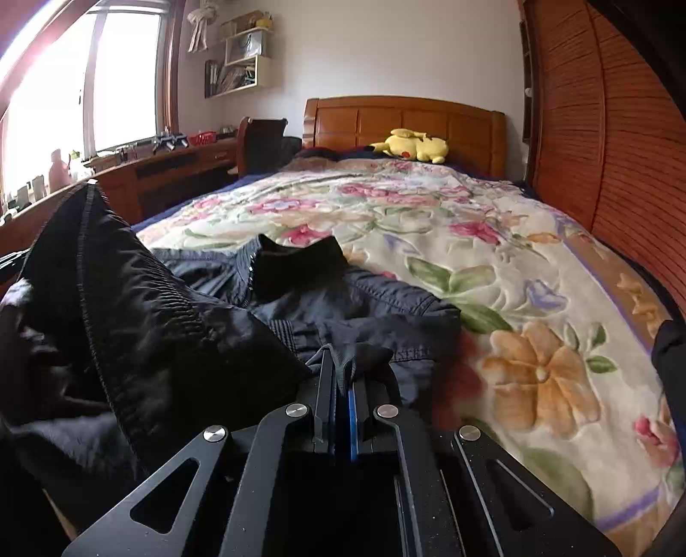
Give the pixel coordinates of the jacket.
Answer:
[299, 309]

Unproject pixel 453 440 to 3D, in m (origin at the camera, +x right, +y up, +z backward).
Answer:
(0.035, -0.046, -0.067)

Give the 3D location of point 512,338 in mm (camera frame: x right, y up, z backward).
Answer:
(206, -56, -263)

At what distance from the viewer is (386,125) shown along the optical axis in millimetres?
1484

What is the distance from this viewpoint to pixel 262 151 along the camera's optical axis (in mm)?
1298

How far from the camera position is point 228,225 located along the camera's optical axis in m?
0.606

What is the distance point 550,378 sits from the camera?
20.5 centimetres

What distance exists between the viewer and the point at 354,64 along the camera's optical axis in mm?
1364

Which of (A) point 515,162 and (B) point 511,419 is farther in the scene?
(A) point 515,162

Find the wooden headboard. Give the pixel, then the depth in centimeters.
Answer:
[403,124], 144.9 centimeters

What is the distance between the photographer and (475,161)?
1400 millimetres

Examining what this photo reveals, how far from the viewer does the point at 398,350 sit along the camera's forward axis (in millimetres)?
217

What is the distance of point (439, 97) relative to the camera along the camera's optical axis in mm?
1336

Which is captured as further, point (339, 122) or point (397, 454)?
point (339, 122)

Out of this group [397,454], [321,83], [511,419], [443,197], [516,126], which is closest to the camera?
[397,454]

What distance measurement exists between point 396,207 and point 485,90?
147.6 cm

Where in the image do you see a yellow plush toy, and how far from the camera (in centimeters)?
[412, 145], 133.2 centimeters

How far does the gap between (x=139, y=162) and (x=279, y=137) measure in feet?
2.750

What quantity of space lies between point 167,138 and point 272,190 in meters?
1.072

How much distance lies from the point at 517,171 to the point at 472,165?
1.282 feet
